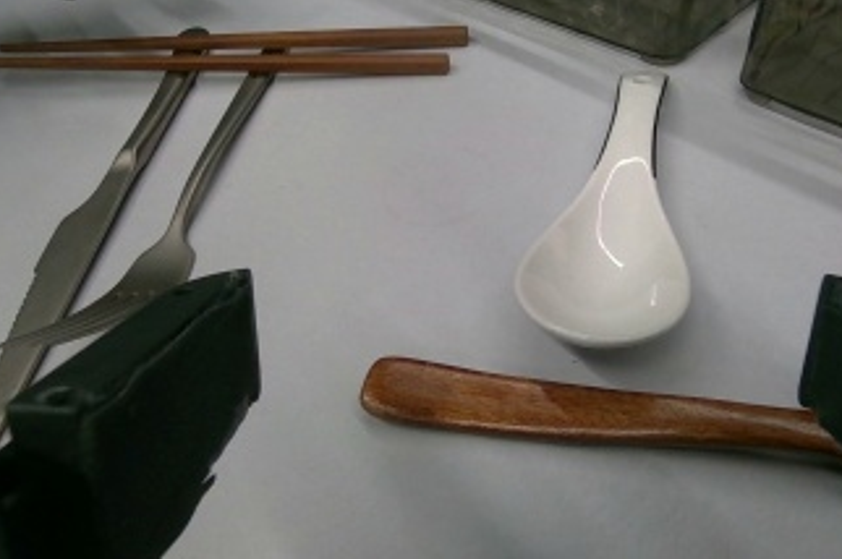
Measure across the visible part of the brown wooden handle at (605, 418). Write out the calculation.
True size ≈ 1.1 cm
Edges: (603, 440), (609, 391)
Apparent size = sqrt((609 - 603)^2 + (440 - 391)^2) = 49 px
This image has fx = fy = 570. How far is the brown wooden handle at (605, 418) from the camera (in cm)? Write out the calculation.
Distance = focal length * true size / apparent size = 570 * 1.1 / 49 = 12.8 cm
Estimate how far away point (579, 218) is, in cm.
16.2
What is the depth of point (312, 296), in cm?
17.2
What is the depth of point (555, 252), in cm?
15.3
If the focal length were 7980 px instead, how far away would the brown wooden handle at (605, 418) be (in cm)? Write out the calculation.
Distance = focal length * true size / apparent size = 7980 * 1.1 / 49 = 179.1 cm
